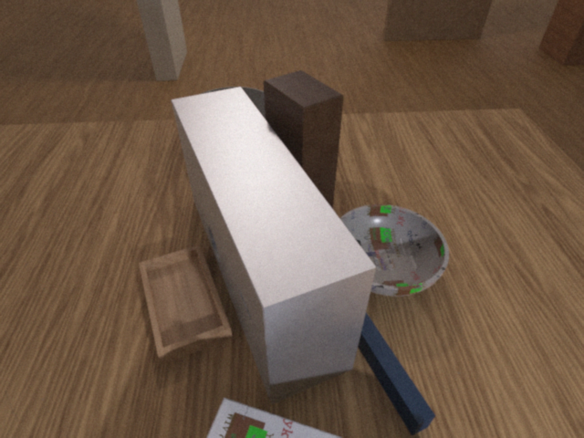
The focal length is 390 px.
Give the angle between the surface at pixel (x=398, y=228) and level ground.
48 degrees

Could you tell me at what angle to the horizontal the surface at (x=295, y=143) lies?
90 degrees

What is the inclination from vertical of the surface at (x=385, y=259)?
90 degrees

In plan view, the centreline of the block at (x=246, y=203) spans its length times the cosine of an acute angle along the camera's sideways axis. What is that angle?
67 degrees

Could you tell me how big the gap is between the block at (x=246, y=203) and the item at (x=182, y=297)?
0.8 centimetres

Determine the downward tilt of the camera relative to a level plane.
44 degrees

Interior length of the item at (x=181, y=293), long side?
7.3 centimetres

